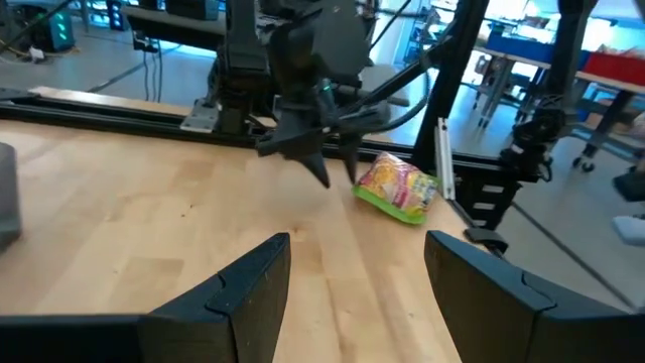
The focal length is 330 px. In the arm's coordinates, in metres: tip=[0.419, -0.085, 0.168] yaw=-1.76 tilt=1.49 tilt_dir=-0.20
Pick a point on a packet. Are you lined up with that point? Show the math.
Packet: pixel (396, 187)
Spot straight below the gripper: below the picture
Gap right in the picture ≈ 0.111 m
Gap up in the picture ≈ 0.328 m
Picture right, in the arm's axes = (cos(yaw), sin(yaw)) = (cos(-1.76), sin(-1.76)) = (-0.188, -0.982)
Picture up, in the arm's axes = (-sin(yaw), cos(yaw)) = (0.982, -0.188)
Move = gap right × picture right + gap up × picture up = 0.111 × (-0.188, -0.982) + 0.328 × (0.982, -0.188) = (0.301, -0.171) m
Target = tip + move = (0.419, -0.085) + (0.301, -0.171) = (0.720, -0.256) m
Length of the move = √(0.301² + (-0.171)²) = 0.346 m
Lined up (within 0.02 m)? 0.346 ≥ 0.02, so no
